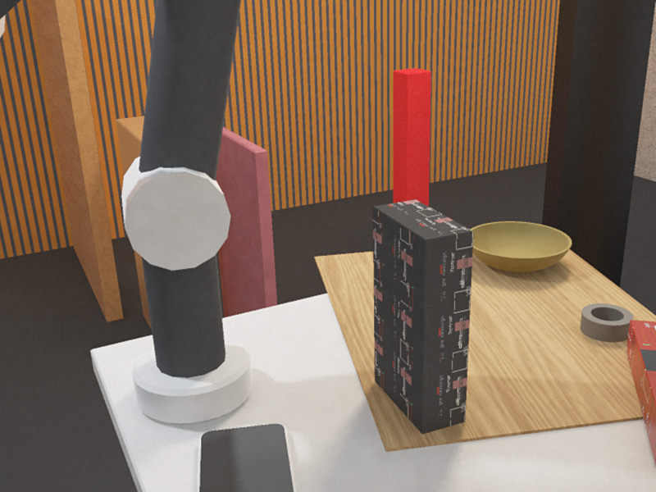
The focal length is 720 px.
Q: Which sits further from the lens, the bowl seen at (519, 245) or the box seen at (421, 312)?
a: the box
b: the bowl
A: b
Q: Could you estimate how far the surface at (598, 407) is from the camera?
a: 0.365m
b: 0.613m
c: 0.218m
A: b
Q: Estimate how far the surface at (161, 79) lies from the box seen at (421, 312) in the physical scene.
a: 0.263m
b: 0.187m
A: a
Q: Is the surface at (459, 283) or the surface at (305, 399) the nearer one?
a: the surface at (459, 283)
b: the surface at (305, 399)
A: a
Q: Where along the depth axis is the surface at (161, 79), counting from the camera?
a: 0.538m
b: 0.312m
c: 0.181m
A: a
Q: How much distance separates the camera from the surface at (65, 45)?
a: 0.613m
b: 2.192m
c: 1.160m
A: b
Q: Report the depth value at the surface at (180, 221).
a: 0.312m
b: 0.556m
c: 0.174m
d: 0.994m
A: b
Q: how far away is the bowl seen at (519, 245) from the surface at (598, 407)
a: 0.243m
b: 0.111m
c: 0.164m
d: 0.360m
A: d
